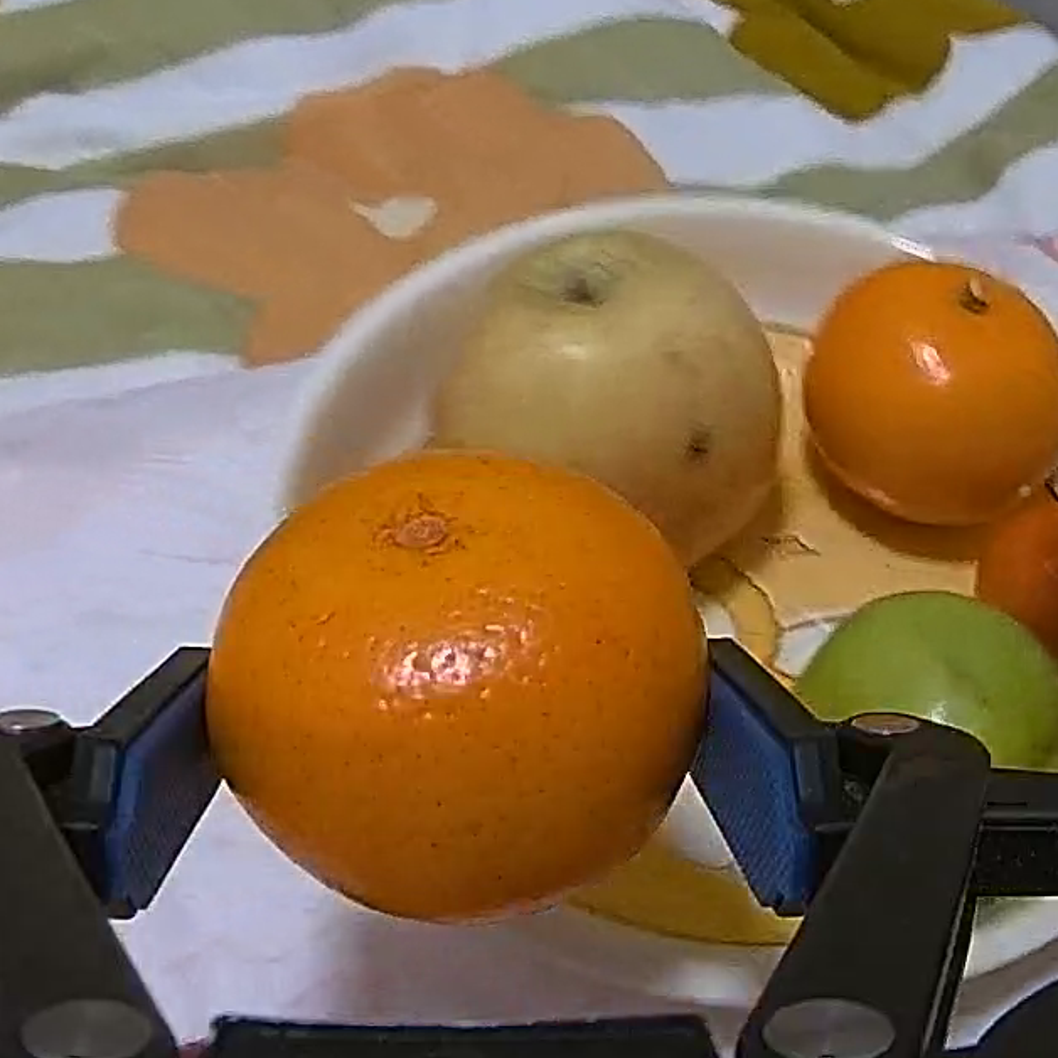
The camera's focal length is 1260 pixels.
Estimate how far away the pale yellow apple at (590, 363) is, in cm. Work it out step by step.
Physical size ≈ 6.6 cm
Edges: (470, 308), (779, 450)
Apparent size = √((779 - 470)² + (450 - 308)²) = 340 px
Distance = focal length · physical size / apparent size = 1260 · 6.6 / 340 = 24.5 cm
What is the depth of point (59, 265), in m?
0.61
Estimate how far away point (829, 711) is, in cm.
19.7
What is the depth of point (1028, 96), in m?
0.64
